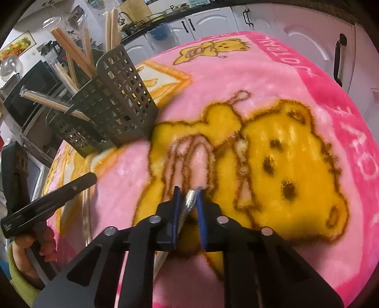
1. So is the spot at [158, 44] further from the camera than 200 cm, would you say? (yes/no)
No
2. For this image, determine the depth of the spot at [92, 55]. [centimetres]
13.9 cm
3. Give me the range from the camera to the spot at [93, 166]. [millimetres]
209 mm
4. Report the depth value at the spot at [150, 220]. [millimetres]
77 mm
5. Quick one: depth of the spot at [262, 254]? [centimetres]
5.4 cm
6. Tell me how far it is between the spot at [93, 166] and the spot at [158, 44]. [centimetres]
134.4 cm
